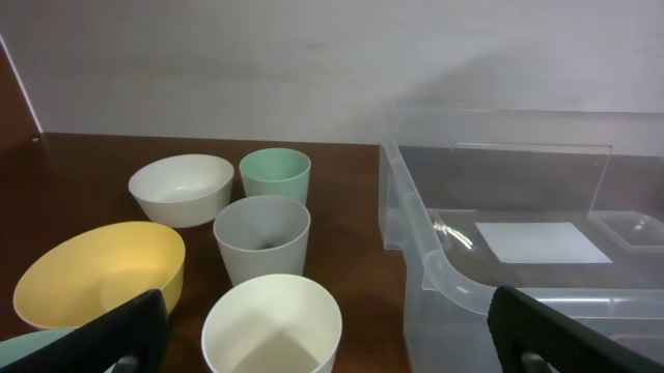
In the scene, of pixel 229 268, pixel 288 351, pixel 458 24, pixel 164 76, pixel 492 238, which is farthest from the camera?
pixel 164 76

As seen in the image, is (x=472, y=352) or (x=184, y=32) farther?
(x=184, y=32)

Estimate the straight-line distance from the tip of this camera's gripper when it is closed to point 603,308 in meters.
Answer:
0.117

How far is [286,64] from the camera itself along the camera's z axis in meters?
0.570

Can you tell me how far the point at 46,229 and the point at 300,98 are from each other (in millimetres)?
404

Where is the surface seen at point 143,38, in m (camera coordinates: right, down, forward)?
(-0.318, -0.249, 0.558)

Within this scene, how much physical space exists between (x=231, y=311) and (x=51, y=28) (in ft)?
2.087

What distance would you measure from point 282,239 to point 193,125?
411 millimetres

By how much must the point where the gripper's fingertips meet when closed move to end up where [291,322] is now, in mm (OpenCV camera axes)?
(-29, 61, 138)

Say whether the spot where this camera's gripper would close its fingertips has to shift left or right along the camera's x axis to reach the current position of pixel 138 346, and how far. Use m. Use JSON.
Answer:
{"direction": "left", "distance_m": 0.046}

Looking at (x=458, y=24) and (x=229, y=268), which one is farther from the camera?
(x=458, y=24)

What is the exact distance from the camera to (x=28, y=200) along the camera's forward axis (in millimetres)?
443

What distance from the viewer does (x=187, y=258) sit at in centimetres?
35.3

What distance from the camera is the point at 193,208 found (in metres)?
0.376

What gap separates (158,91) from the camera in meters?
0.599

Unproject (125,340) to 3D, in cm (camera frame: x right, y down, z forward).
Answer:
(-4.7, 3.5, 7.5)

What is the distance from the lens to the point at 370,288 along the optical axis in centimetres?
32.7

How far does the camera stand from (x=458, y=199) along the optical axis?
17.02 inches

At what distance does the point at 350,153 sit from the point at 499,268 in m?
0.319

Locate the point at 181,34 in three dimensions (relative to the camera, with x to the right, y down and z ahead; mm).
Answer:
(-252, -253, 552)

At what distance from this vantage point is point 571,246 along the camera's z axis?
38.3cm

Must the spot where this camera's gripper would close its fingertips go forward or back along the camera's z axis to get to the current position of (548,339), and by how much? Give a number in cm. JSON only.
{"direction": "back", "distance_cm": 2.4}

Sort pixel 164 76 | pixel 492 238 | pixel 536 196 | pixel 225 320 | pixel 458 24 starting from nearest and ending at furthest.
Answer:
pixel 225 320 → pixel 492 238 → pixel 536 196 → pixel 458 24 → pixel 164 76

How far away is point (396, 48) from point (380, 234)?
0.326 m

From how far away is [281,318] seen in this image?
232mm

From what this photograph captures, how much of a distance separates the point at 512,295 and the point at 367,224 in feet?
1.091

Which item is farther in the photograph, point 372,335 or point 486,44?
point 486,44
